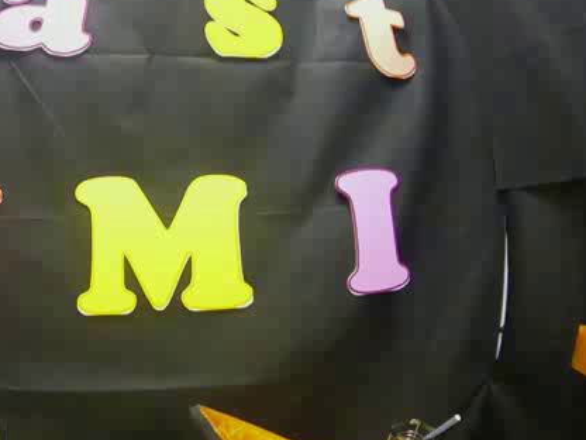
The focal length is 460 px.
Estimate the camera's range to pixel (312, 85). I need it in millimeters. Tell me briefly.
The camera is separated from pixel (312, 85) by 909 mm.
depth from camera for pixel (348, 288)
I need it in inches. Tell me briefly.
The estimated depth of pixel (348, 288) from the camera is 35.9 in.
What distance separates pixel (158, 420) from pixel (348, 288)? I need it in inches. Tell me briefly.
In the real scene, pixel (158, 420) and pixel (348, 288) are separated by 18.3 in, point to point.
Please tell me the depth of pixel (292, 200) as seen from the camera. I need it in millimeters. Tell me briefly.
Pixel (292, 200) sits 869 mm from the camera.
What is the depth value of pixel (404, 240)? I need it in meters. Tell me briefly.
The depth of pixel (404, 240) is 0.976 m.
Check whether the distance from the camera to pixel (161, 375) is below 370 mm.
No
